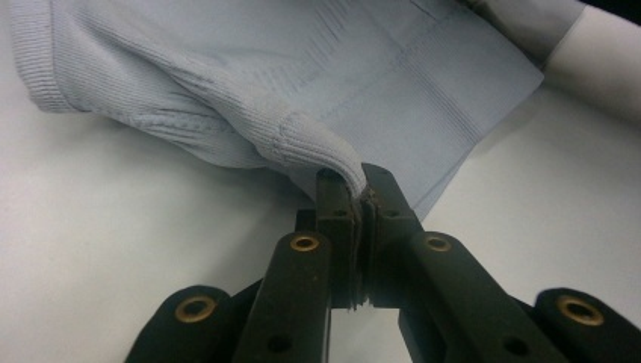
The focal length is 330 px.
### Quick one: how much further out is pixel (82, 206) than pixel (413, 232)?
Roughly 51 millimetres.

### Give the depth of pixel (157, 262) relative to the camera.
Roughly 124 millimetres.

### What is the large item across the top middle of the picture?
A pale blue knitted garment

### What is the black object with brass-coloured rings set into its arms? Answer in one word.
Gripper

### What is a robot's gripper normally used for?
It is used for grasping and holding objects so they can be moved.

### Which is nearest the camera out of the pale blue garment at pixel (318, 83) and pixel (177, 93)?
Pixel (177, 93).

